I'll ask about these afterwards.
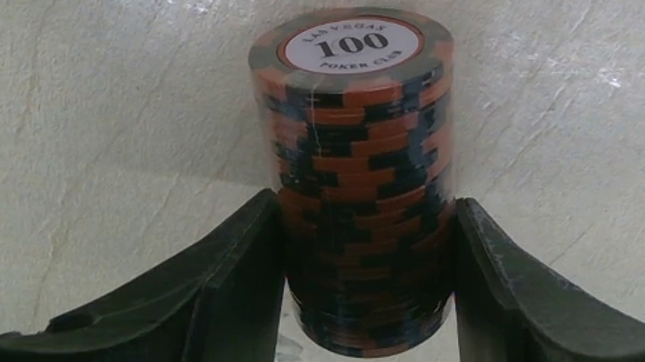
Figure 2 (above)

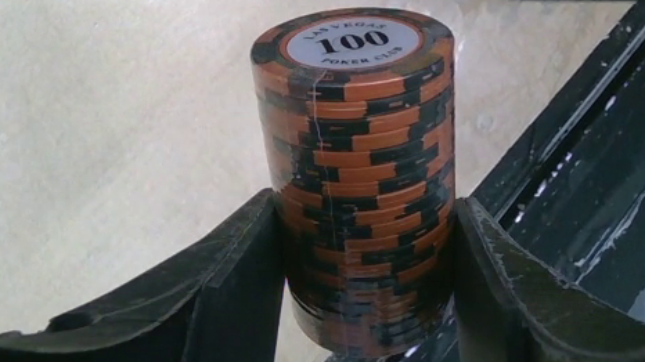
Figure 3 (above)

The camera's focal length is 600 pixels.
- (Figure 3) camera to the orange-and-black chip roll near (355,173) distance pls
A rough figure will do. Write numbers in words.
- Eleven centimetres.
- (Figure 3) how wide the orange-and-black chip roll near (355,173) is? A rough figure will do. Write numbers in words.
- Four centimetres.
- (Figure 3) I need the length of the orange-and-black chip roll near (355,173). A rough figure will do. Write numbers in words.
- Seven centimetres.
